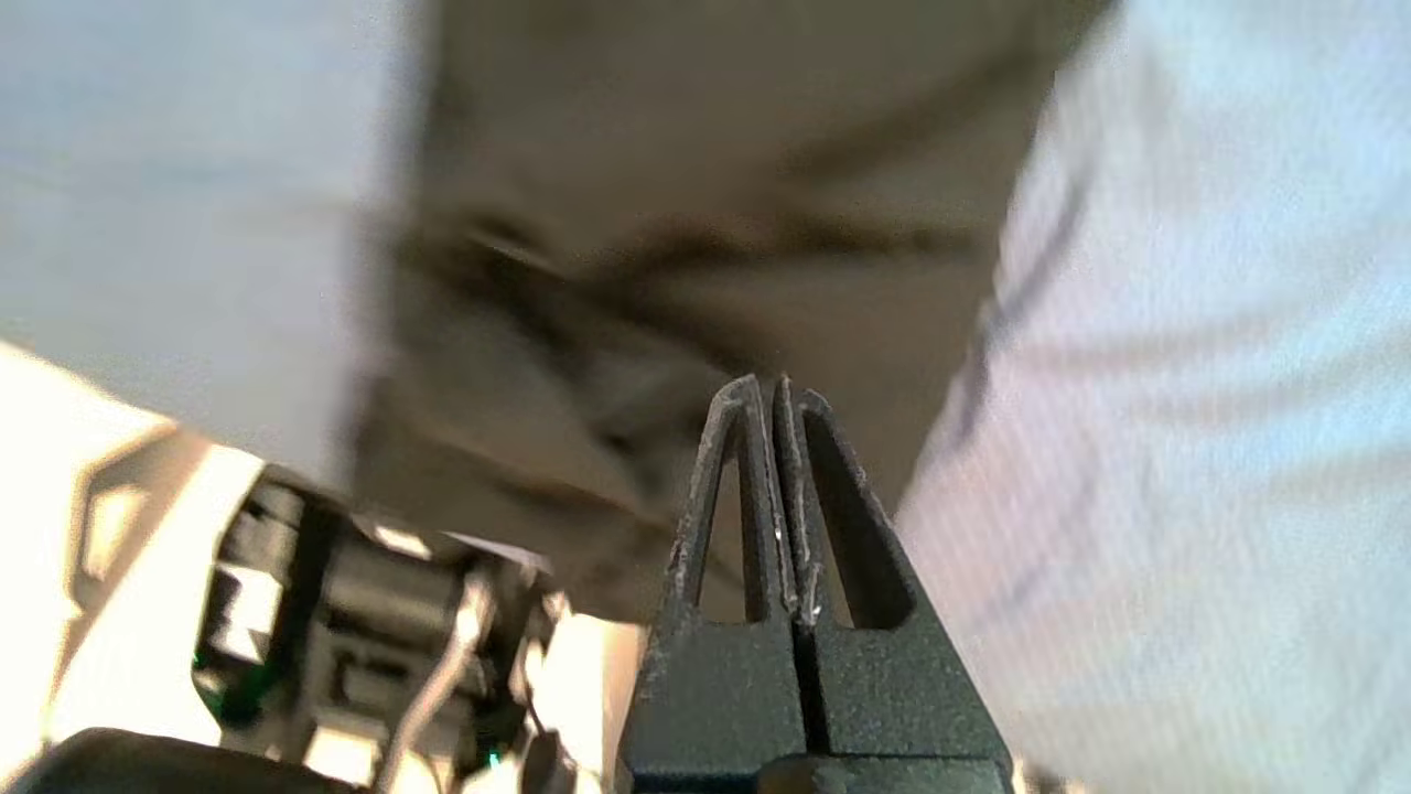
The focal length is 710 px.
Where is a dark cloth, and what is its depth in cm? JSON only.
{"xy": [712, 191], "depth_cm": 21.7}
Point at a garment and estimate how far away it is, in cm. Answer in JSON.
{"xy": [1159, 500], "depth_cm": 29.7}
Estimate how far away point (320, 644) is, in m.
0.688
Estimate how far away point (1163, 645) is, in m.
0.316
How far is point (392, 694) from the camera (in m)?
0.714
